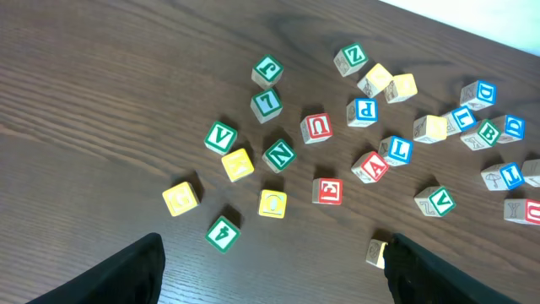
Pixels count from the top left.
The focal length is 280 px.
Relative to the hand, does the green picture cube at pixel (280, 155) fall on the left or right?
Right
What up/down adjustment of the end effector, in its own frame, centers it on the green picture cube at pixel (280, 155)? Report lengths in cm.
7.7 centimeters down
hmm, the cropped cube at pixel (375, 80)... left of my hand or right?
Right
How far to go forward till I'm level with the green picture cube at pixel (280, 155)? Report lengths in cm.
Approx. 22.5 centimeters
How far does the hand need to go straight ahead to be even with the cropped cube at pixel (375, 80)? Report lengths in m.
Approx. 0.303 meters
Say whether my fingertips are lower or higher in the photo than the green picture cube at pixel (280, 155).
Lower
